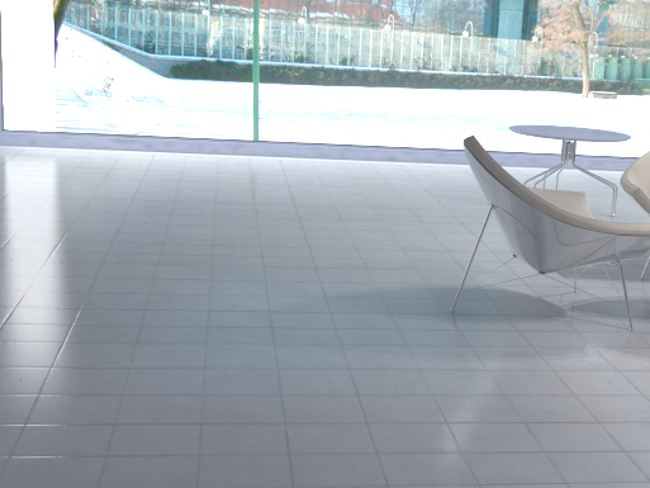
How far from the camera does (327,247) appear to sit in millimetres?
6012

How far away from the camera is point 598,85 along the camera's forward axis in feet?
37.1

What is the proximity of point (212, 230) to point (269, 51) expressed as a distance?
16.4 feet

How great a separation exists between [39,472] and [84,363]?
3.08 feet

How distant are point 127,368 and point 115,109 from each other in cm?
741

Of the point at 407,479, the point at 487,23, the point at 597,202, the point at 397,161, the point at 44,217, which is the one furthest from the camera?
the point at 487,23

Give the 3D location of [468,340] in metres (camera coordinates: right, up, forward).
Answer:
(0.56, -0.38, 4.39)

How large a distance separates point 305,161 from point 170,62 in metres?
2.30

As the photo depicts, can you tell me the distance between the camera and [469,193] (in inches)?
320

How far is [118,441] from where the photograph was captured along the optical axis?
325cm

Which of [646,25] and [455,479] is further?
[646,25]

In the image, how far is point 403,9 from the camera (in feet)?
36.2

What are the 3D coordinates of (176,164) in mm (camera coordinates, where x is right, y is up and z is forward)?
(-1125, 608, 8830)

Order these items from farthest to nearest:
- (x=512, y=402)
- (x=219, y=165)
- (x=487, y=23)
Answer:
(x=487, y=23), (x=219, y=165), (x=512, y=402)

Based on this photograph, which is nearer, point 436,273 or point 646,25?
point 436,273

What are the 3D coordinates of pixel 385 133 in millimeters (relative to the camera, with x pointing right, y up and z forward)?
(611, 1097, 11258)

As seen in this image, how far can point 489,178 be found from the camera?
180 inches

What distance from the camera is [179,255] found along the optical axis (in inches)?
223

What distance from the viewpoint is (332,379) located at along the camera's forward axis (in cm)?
386

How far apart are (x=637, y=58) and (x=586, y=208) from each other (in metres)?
6.67

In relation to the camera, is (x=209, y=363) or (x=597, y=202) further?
(x=597, y=202)

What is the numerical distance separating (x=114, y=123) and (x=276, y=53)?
66.1 inches

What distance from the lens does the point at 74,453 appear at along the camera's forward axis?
3.16m
